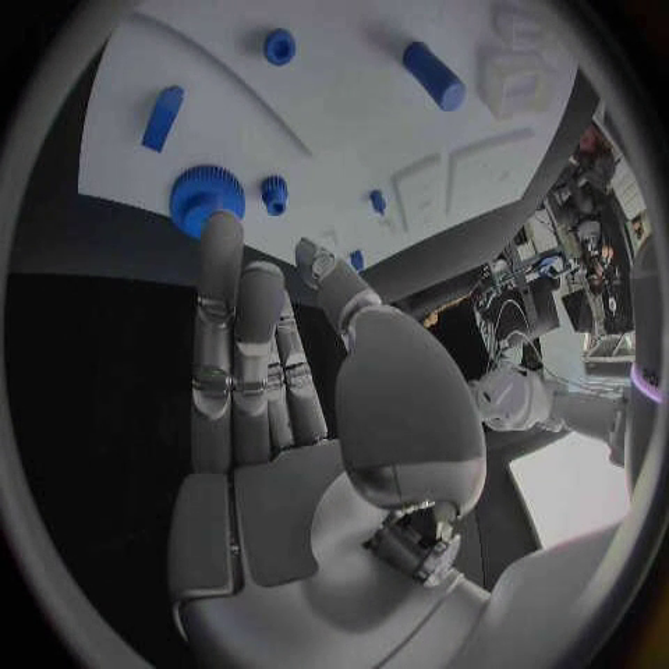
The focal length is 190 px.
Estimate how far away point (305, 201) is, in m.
0.161
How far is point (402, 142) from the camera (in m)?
0.117
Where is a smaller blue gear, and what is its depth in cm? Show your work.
Location: (275, 193)
Endpoints: (274, 176), (274, 215)
Apparent size = 215 − 176 = 39 px
True size ≈ 2.6 cm
Depth = focal length × true size / apparent size = 190 × 2.6 / 39 = 12.7 cm
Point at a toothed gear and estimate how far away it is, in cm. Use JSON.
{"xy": [206, 195], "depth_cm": 10.3}
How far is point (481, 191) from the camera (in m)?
0.173
